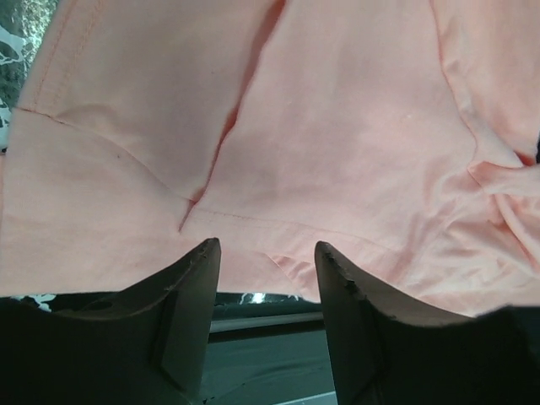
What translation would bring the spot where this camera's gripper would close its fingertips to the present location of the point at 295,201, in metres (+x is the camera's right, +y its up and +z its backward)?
(0.017, 0.022, -0.054)

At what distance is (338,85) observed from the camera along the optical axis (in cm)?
17.3

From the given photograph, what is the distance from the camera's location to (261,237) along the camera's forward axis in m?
0.209

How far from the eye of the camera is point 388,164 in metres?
0.212

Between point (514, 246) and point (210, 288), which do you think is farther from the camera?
point (514, 246)

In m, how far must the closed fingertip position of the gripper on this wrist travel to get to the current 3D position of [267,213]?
0.053

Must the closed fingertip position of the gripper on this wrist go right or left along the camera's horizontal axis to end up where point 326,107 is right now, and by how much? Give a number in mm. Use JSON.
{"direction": "right", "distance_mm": 32}

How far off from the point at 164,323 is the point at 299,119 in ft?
0.436

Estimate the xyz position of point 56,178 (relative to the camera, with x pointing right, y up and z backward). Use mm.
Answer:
(-101, 13, -153)

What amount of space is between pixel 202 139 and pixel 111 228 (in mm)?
70

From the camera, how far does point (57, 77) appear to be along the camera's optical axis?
0.430 feet

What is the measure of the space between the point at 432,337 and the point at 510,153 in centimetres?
23.0

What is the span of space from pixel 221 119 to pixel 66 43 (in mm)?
69

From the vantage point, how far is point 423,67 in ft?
0.589

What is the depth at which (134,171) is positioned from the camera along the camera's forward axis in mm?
164

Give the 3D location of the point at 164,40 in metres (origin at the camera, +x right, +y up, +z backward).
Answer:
(-0.044, 0.069, -0.136)

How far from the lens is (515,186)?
0.237 m

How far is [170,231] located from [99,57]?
3.71 inches

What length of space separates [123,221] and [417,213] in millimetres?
201

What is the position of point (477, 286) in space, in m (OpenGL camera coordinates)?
(0.219, -0.086, -0.346)

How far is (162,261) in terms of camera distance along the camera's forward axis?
7.74 inches

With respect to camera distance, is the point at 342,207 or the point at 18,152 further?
the point at 342,207

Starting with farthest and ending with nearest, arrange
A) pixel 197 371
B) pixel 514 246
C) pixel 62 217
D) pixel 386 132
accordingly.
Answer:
1. pixel 514 246
2. pixel 386 132
3. pixel 62 217
4. pixel 197 371

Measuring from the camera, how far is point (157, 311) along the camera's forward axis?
0.068 meters

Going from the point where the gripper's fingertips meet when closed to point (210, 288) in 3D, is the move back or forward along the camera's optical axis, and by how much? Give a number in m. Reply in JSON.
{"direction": "back", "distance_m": 0.022}

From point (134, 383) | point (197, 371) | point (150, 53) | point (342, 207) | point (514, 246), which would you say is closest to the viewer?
point (134, 383)

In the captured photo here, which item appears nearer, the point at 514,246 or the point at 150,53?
the point at 150,53
